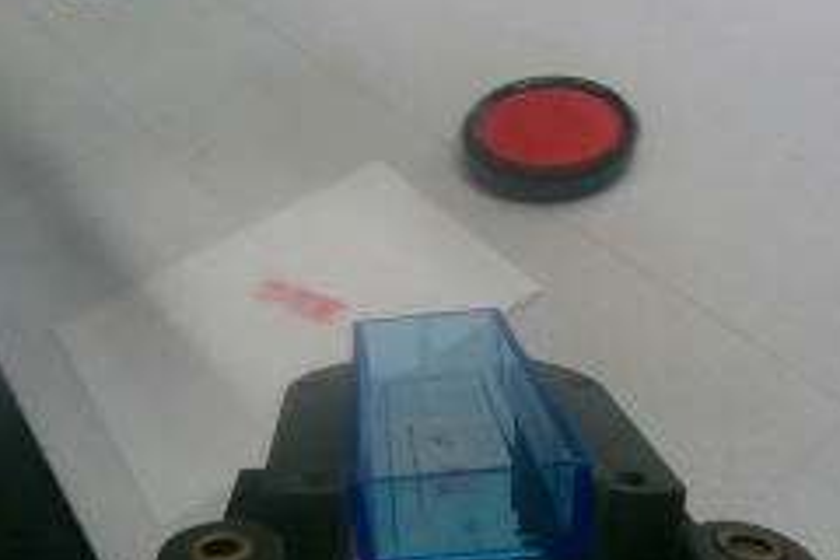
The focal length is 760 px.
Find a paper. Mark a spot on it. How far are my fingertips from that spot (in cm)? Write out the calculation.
Where the fingertips would meet: pixel (429, 428), depth: about 11.2 cm
Paper: pixel (194, 348), depth: about 27.1 cm
Ahead = object depth - fingertip depth = 27.1 - 11.2 = 15.9 cm
Right of the fingertips: about -7.1 cm
Down from the fingertips: about -1.9 cm
Distance = sqrt(ahead^2 + right^2 + down^2) = sqrt(15.9^2 + (-7.1)^2 + (-1.9)^2) = 17.5 cm
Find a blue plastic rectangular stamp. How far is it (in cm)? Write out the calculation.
Location: (470, 481)
Edge pixels: (355, 445), (572, 432)
Size in the image = sqrt((572 - 355)^2 + (445 - 432)^2) = 217 px
True size: about 2.4 cm
Distance from the camera = focal length * true size / size in the image = 760 * 2.4 / 217 = 8.4 cm
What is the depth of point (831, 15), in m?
0.34
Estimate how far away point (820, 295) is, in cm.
24.7
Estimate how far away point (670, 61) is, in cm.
33.9
